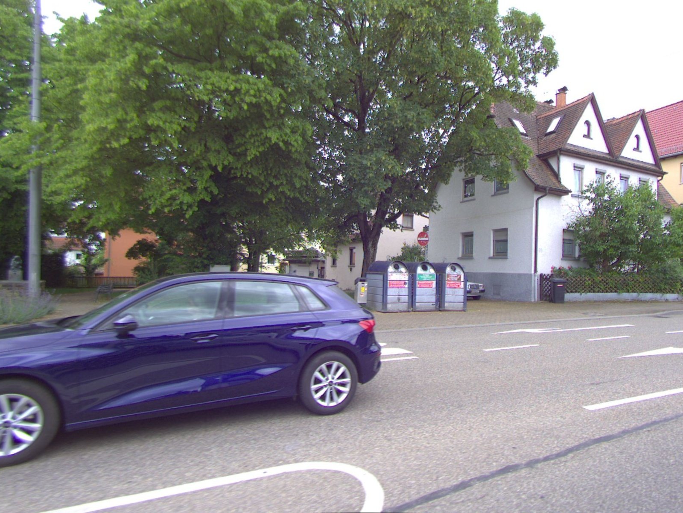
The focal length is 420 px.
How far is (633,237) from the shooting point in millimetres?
18967

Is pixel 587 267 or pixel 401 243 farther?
pixel 401 243

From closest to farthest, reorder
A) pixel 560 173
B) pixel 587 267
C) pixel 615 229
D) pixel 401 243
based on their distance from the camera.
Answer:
pixel 615 229
pixel 587 267
pixel 560 173
pixel 401 243

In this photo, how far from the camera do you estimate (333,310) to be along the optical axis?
4.52 m

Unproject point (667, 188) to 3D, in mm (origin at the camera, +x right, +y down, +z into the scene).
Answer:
(23297, -4648, 28632)

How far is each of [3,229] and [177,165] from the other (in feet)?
43.3

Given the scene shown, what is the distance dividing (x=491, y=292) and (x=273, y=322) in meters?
19.0

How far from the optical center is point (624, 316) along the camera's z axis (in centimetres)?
1321

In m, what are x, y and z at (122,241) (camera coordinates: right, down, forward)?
(-20.59, -1.32, 41.20)

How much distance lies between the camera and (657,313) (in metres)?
14.4

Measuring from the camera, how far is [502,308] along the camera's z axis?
1519 cm

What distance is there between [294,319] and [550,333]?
7.96 meters

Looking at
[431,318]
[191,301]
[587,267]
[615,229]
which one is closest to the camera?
[191,301]

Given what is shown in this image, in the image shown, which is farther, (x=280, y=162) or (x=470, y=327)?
(x=280, y=162)

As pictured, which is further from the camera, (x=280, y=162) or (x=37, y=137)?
(x=280, y=162)

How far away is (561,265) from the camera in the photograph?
19.6 metres

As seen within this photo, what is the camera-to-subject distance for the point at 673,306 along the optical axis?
50.2 feet

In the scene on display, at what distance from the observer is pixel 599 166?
21177 millimetres

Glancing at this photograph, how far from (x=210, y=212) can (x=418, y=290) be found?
25.5 ft

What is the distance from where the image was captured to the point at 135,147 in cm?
1580

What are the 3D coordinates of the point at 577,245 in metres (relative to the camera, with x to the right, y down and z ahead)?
(11.82, -0.55, 20.33)

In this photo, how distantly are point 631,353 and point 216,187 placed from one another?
12.6 m

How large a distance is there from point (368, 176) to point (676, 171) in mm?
27297
